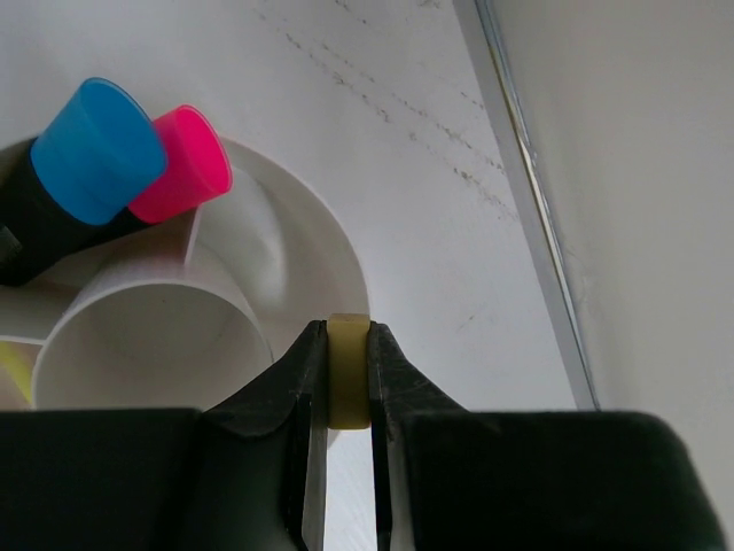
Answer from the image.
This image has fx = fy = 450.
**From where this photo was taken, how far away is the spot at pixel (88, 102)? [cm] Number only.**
10.4

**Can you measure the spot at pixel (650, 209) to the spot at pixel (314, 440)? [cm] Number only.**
25.4

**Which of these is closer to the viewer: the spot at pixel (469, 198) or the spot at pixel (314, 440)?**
spot at pixel (314, 440)

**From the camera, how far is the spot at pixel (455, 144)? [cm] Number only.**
27.8

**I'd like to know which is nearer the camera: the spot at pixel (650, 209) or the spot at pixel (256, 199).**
spot at pixel (256, 199)

